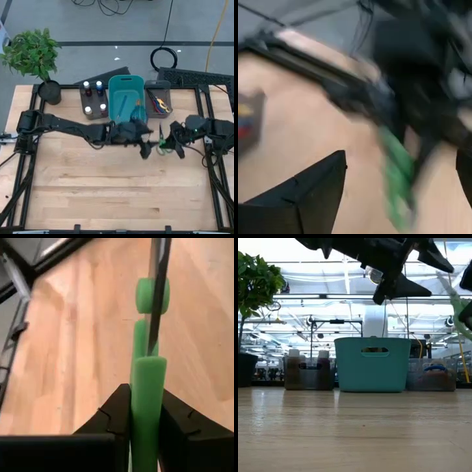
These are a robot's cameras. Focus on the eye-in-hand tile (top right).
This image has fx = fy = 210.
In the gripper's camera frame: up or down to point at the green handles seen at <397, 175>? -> Down
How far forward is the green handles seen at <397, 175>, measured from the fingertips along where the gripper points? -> 39 millimeters
